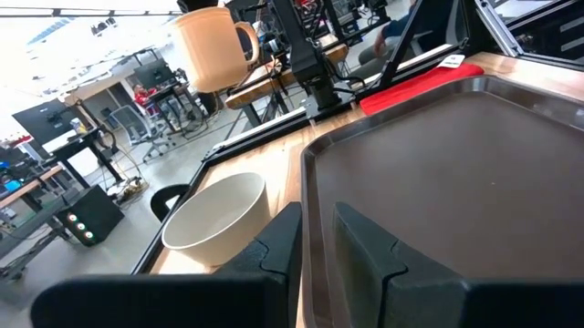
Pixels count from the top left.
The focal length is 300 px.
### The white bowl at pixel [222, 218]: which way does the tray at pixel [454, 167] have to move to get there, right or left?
left

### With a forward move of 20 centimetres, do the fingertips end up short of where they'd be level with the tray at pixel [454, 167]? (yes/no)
yes

